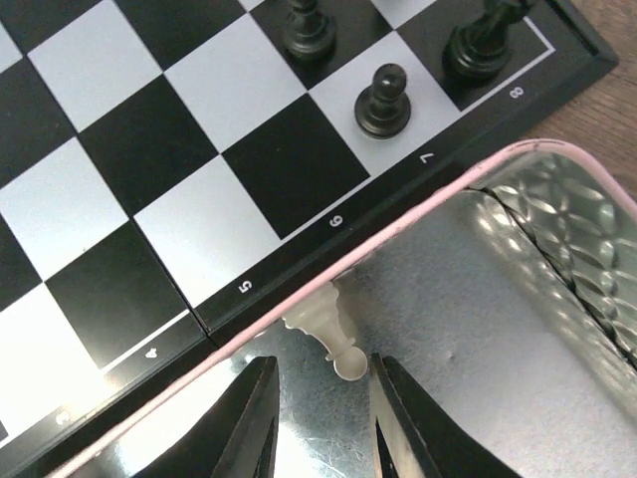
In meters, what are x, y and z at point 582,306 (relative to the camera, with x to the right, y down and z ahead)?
(0.079, 0.020, 0.115)

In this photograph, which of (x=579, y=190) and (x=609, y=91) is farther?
(x=609, y=91)

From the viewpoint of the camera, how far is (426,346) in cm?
12.0

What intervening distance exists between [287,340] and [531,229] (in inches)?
3.22

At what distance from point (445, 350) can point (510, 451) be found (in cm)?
3.5

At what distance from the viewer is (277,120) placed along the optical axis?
0.115m

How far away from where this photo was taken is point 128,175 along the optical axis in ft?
0.381

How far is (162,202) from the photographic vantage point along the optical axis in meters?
0.115

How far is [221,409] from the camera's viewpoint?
0.219 ft

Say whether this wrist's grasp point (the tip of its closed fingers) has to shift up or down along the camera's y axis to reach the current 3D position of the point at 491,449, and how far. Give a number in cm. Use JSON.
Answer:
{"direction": "down", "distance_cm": 2.9}

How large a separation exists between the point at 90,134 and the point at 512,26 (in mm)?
130

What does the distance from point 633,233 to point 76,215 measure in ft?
0.469

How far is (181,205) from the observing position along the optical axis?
0.114 meters

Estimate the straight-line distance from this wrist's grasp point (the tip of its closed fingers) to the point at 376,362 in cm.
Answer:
1.4

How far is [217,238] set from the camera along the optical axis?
0.113 metres

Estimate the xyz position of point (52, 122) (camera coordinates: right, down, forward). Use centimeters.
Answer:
(-8.2, -3.6, 11.9)

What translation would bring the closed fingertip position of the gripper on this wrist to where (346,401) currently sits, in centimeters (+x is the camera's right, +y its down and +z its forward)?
(0.8, 1.6, 2.5)

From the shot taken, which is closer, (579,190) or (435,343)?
(579,190)

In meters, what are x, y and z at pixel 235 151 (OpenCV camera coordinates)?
(-0.024, -0.026, 0.115)

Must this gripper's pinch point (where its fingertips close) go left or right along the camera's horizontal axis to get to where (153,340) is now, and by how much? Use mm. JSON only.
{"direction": "left", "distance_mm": 49}

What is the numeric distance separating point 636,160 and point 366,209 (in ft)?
0.295

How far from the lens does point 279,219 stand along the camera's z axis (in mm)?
112

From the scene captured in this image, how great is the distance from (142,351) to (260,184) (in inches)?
2.32

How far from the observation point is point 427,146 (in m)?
0.112

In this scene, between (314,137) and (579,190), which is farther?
(314,137)
